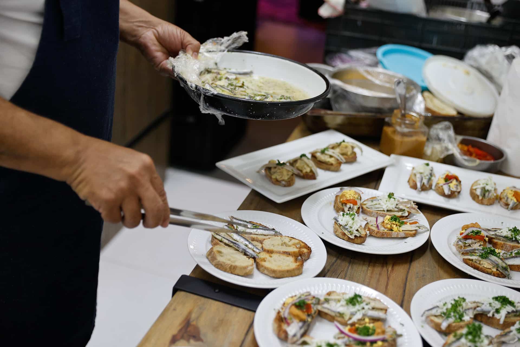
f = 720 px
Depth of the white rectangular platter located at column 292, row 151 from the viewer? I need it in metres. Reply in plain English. The range from the camera to the white rectangular platter located at column 292, row 151 is 1.515 metres.
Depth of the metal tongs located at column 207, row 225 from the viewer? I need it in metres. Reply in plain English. The range from the camera to the metal tongs located at column 207, row 225 is 1.134 metres.
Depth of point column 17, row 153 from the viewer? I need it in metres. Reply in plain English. The range from the camera to point column 17, row 153 is 0.984 metres.
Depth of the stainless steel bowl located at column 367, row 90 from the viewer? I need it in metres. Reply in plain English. The range from the camera to the stainless steel bowl located at column 367, row 90 is 1.754 metres.
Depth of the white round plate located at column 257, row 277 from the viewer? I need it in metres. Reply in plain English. The range from the camera to the white round plate located at column 257, row 277 is 1.135 metres.
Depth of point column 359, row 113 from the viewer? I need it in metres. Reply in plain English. The range from the camera to point column 359, row 113 is 1.619 metres.
